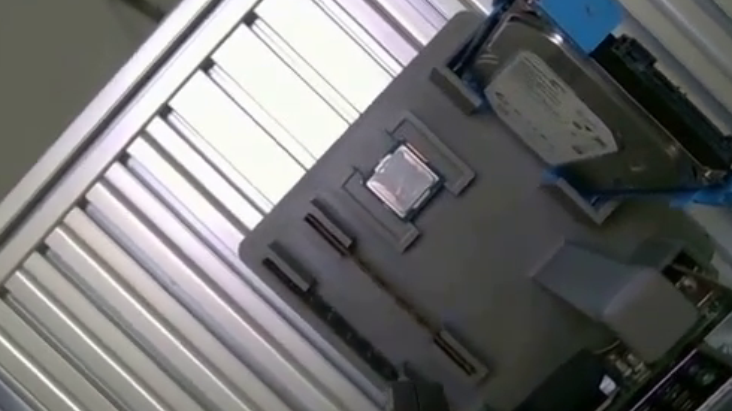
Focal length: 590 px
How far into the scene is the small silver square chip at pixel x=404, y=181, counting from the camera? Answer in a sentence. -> Looking through the camera, the small silver square chip at pixel x=404, y=181 is about 345 mm away.
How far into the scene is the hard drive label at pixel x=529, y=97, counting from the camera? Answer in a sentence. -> Looking through the camera, the hard drive label at pixel x=529, y=97 is about 277 mm away.
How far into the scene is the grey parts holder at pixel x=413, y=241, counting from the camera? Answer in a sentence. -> Looking through the camera, the grey parts holder at pixel x=413, y=241 is about 357 mm away.
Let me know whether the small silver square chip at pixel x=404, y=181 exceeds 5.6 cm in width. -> nope
